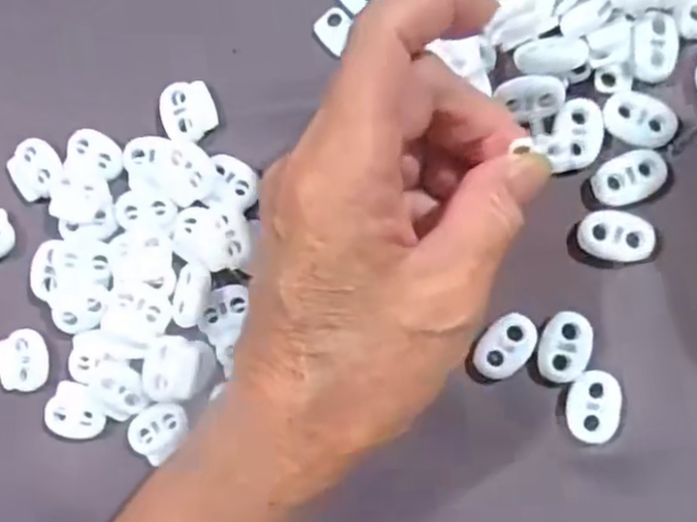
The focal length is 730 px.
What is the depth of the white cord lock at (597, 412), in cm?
23.1
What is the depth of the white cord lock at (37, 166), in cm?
26.7
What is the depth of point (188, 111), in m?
0.26
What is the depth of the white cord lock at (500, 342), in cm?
23.6
